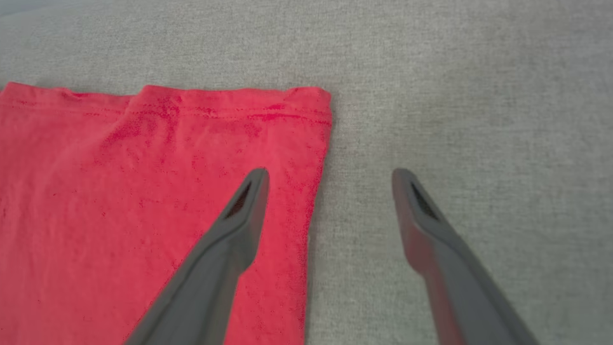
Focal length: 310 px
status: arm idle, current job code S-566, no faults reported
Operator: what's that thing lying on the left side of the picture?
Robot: a red cloth
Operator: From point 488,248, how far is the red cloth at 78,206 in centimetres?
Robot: Roughly 24.0 cm in a straight line.
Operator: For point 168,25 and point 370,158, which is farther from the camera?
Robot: Point 168,25 is the more distant one.
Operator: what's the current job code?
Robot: S-566
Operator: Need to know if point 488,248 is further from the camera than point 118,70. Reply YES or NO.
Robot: NO
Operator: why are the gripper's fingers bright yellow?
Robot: they aren't yellow, they're dark grey.
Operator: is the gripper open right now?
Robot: yes, its two fingers are spread apart.
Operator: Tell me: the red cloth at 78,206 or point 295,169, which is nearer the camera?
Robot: Going with point 295,169.
